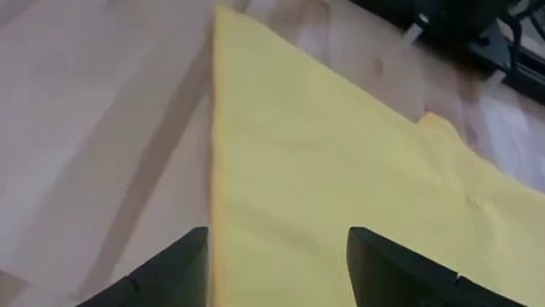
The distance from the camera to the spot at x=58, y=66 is 216 mm.
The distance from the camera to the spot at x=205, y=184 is 211 mm.
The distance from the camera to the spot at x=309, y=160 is 256 mm.
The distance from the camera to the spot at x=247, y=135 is 246 mm.
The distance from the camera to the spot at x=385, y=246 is 93 mm.
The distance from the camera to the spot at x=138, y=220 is 182 mm.
